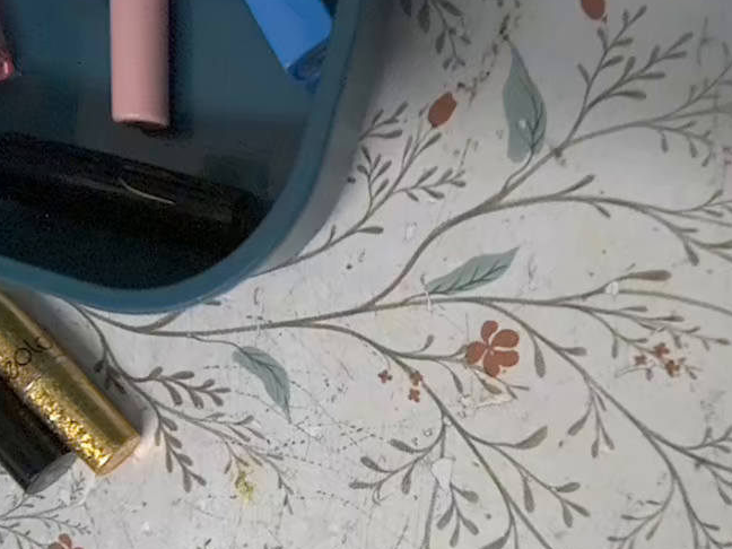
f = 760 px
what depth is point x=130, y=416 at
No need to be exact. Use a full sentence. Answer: The distance between the lens and point x=130, y=416 is 26 centimeters.
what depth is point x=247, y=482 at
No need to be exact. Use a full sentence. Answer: The distance between the lens and point x=247, y=482 is 25 centimeters.
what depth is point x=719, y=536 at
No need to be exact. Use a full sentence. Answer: The distance between the lens and point x=719, y=536 is 21 centimeters.
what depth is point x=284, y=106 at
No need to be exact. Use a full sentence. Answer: The distance between the lens and point x=284, y=106 is 24 centimeters.
